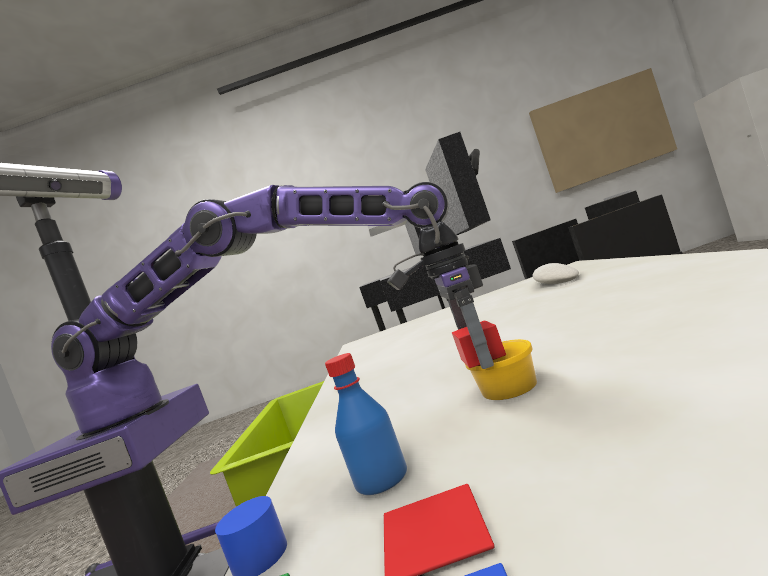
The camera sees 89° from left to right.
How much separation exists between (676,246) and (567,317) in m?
2.478

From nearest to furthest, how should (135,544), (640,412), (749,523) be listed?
(749,523), (640,412), (135,544)

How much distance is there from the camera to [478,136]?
4.715 m

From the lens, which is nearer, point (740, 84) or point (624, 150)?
point (740, 84)

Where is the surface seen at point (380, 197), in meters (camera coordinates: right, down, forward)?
(-0.005, -0.138, 0.599)

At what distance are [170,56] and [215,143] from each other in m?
1.000

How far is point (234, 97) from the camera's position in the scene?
4.663 m

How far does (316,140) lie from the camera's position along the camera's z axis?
15.397 ft

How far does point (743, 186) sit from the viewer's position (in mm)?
4041

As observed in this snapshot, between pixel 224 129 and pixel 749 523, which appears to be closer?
pixel 749 523

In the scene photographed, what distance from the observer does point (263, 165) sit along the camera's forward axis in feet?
15.407

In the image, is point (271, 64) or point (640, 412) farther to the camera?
point (271, 64)

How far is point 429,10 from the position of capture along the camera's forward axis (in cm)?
465.4

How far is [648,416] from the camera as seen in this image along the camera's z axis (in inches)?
16.70

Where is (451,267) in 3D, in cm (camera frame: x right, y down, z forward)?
(10.0, -3.0, 57.9)

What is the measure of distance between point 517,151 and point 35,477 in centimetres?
502.2

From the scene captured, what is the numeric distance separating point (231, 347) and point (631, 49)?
236.74 inches

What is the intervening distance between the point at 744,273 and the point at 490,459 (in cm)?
71.3

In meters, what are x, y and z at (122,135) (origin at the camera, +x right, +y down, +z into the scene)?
(-3.113, -1.816, 4.663)

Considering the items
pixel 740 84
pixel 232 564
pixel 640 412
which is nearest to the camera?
pixel 232 564

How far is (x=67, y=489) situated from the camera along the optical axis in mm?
669

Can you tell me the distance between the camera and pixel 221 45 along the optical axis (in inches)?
178.11

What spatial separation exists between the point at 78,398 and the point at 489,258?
1720 mm
